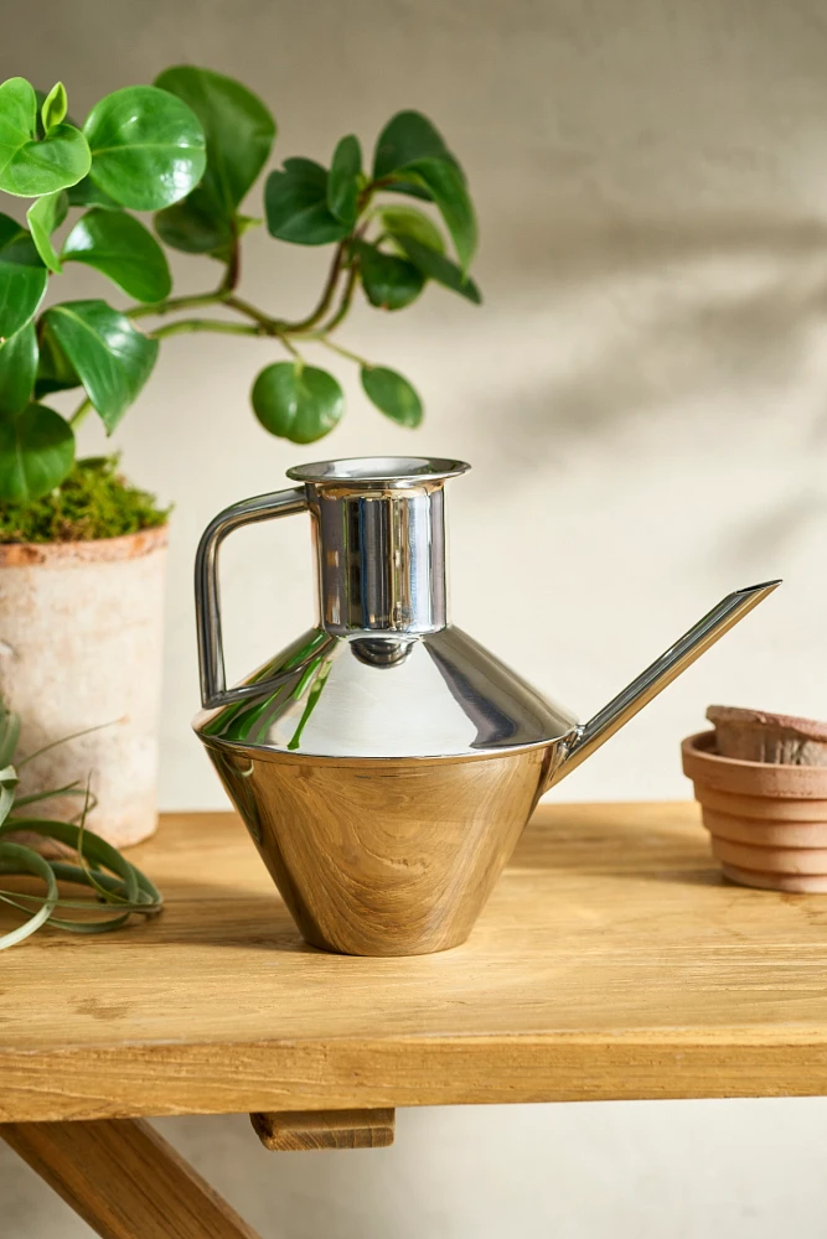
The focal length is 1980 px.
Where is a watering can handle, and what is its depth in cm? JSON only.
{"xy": [210, 585], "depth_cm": 96.1}
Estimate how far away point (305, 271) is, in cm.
128.2
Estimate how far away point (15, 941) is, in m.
0.930
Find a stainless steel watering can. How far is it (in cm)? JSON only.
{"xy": [393, 720], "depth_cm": 88.0}
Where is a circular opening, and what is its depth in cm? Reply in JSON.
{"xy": [378, 470], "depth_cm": 94.9}
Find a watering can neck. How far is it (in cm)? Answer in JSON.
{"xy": [380, 544], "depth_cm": 91.3}
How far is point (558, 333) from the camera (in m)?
1.295
